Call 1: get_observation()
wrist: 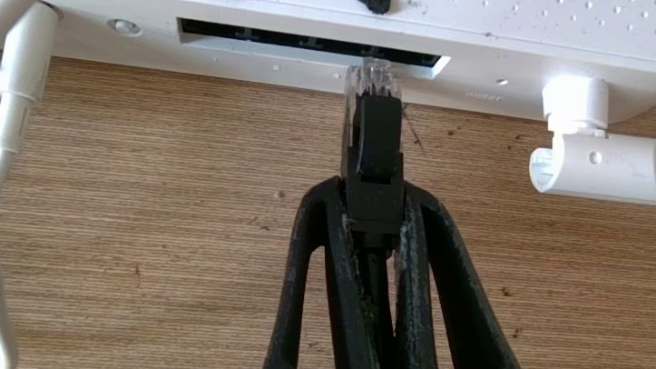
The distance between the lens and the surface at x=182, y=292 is 13.8 cm.
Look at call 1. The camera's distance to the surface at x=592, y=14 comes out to 12.9 cm.
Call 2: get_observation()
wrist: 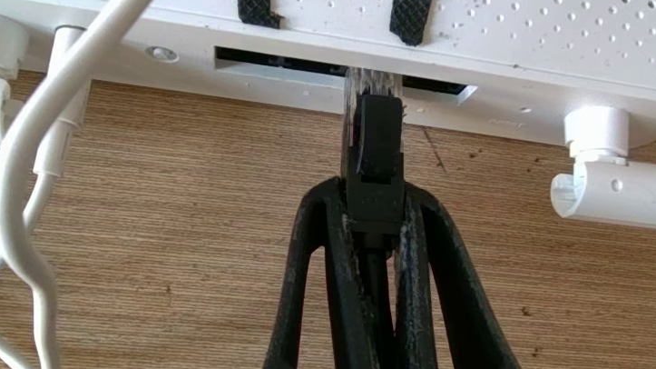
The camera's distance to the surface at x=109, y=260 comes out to 14.0 cm.
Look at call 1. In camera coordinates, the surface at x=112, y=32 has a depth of 13.1 cm.
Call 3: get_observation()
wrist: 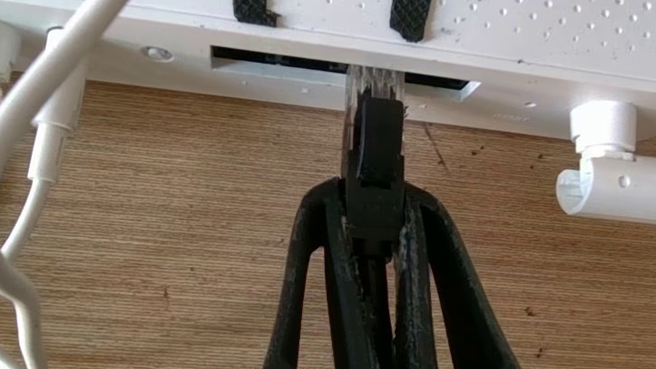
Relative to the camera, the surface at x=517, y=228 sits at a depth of 15.7 cm.
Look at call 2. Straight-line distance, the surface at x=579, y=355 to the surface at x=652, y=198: 4.6 cm.
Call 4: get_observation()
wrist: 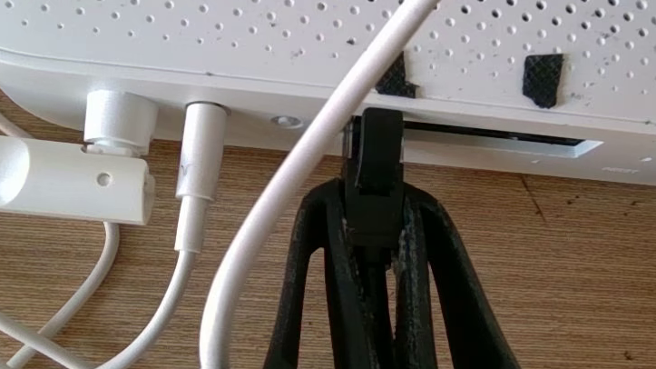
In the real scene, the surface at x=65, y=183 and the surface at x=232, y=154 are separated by 4.5 cm, point to point.
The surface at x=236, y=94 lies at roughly 12.0 cm from the camera.
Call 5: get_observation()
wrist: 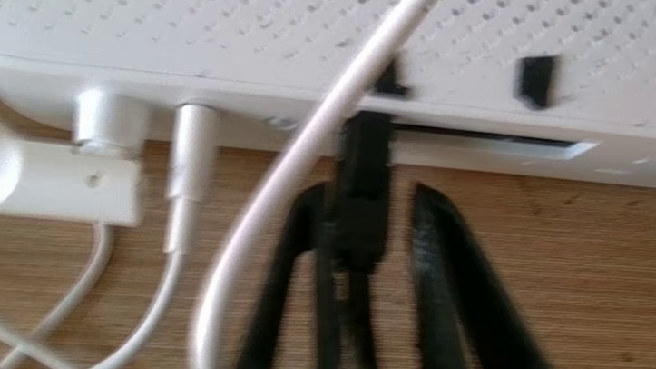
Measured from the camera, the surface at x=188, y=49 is 11.7 cm away.
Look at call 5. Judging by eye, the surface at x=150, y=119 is 13.0 cm from the camera.
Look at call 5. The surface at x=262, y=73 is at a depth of 11.8 cm.
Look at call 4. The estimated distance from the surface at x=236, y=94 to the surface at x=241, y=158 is 3.2 cm.
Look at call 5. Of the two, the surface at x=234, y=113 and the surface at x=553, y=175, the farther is the surface at x=553, y=175.
